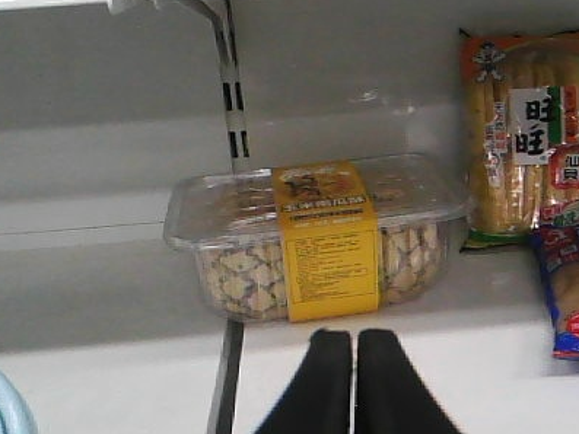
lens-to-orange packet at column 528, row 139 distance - 647 mm
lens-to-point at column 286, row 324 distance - 555 mm
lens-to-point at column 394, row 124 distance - 714 mm
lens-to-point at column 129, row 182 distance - 749 mm
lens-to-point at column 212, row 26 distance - 682 mm
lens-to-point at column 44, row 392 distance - 520 mm
